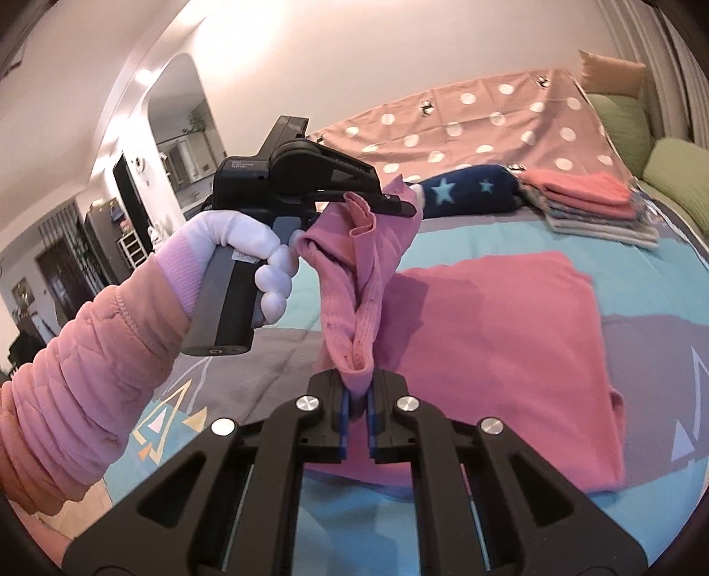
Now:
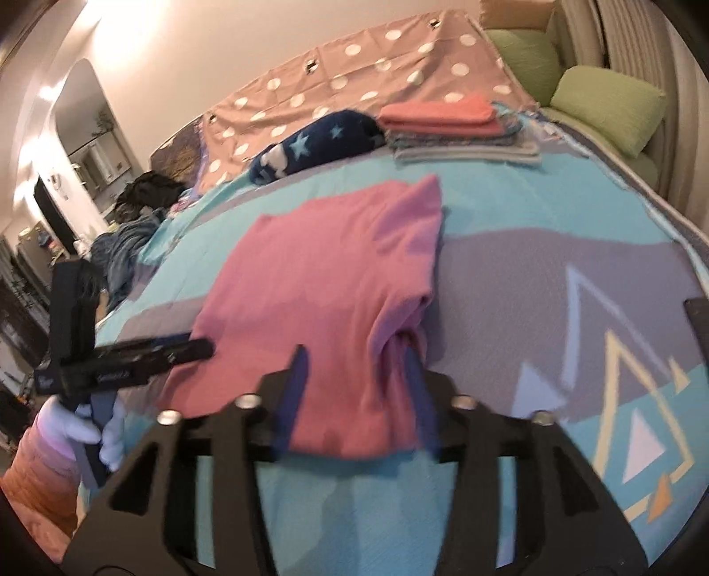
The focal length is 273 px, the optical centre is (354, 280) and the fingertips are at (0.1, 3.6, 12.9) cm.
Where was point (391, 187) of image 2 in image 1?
[558, 258]
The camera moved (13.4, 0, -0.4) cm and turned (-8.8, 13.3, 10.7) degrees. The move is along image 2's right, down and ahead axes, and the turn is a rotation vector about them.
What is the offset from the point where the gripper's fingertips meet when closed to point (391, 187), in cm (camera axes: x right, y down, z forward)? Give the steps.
In image 1: (558, 258)
Lens distortion: too large to triangulate
Depth ≈ 29.8 cm
Right of the camera ≈ 4.2 cm
Down from the camera ≈ -10.7 cm
From the fingertips = (right, down, depth) - fingertips = (4.2, -10.7, 29.8) - (0.1, 3.6, 12.9) = (4.1, -14.3, 16.9) cm
Between the fingers? no
